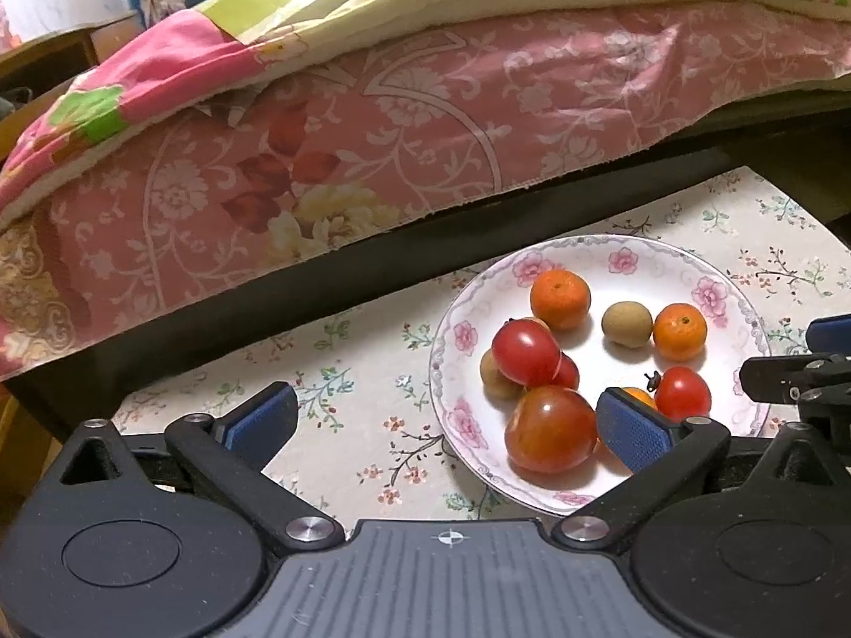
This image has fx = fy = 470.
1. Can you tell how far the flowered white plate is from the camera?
~286 millimeters
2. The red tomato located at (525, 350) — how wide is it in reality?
~33 millimeters
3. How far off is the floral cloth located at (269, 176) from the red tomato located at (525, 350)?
~189 millimeters
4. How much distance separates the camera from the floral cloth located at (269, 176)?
~274 millimeters
